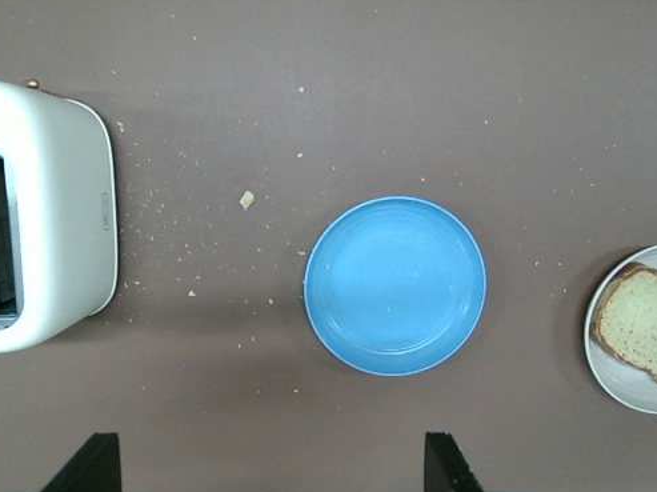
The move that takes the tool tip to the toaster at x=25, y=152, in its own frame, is 20.9 cm left, 11.6 cm up and 24.7 cm forward.
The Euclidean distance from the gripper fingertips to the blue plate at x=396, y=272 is 42.9 cm.
